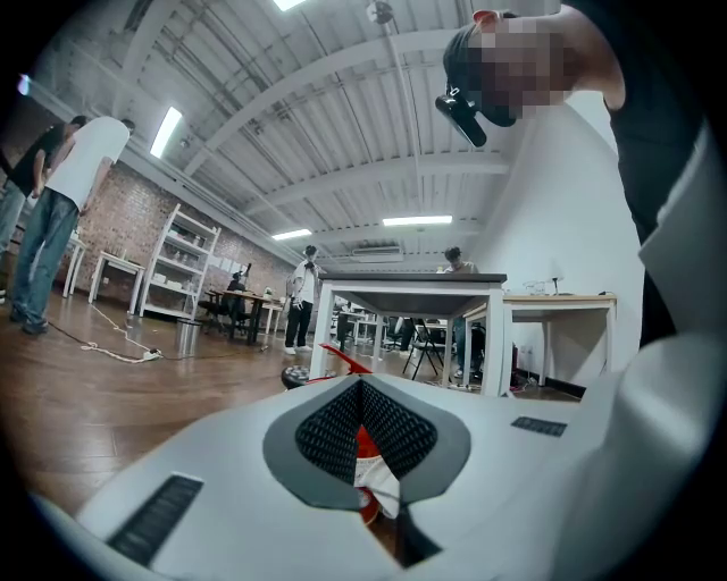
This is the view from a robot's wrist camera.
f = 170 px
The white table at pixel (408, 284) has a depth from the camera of 670 mm.
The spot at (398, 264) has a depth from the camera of 5339 mm.
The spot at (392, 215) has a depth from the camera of 3532 mm.
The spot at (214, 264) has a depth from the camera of 3076 mm.
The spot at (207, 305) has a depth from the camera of 2256 mm.
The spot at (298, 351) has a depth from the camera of 2611 mm.
